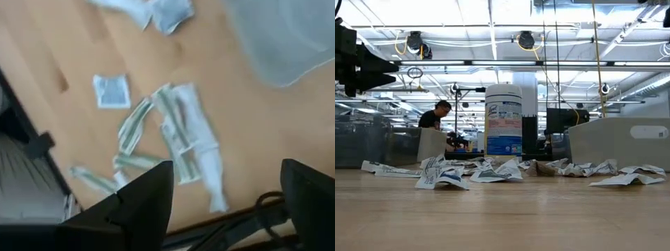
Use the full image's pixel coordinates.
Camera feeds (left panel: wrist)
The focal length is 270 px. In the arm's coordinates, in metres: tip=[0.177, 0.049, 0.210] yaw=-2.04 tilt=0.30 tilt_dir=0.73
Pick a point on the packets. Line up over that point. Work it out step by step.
Packets: at (176, 131)
Where the gripper would land: (260, 97)
Gap right in the image ≈ -0.101 m
Gap up in the image ≈ -0.047 m
Image right, in the arm's axes = (cos(yaw), sin(yaw)) = (cos(-2.04), sin(-2.04)) = (-0.452, -0.892)
Image up, in the arm's axes = (-sin(yaw), cos(yaw)) = (0.892, -0.452)
Move = gap right × image right + gap up × image up = -0.101 × (-0.452, -0.892) + (-0.047) × (0.892, -0.452) = (0.004, 0.111) m
New position = tip + move = (0.177, 0.049) + (0.004, 0.111) = (0.181, 0.160) m
Length of the move = √(0.004² + 0.111²) = 0.111 m
Already lined up (within 0.02 m)? 0.111 ≥ 0.02, so no
